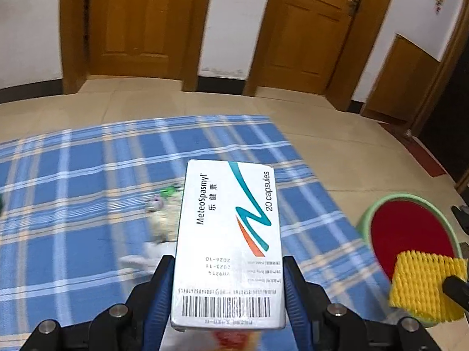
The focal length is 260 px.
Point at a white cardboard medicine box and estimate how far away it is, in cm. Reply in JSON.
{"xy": [228, 267], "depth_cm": 10.9}
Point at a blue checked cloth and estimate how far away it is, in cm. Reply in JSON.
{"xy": [76, 190], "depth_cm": 26.4}
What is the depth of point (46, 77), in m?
1.33
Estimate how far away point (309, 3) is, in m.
1.50
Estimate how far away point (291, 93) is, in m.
2.05
